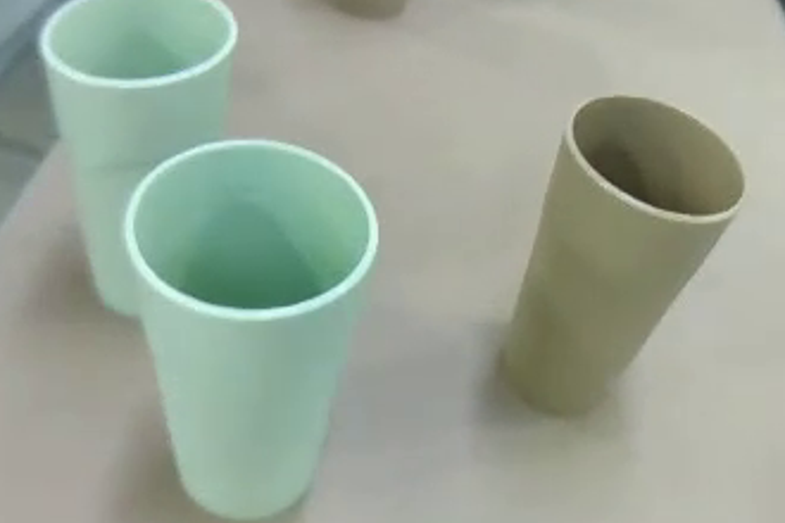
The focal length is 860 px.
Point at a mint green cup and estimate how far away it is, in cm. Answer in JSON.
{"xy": [250, 236], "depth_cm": 34.5}
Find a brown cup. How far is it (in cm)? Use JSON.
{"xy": [631, 229], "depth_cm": 34.6}
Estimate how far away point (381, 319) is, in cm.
48.9
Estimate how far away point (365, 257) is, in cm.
28.9
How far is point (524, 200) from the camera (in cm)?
57.7
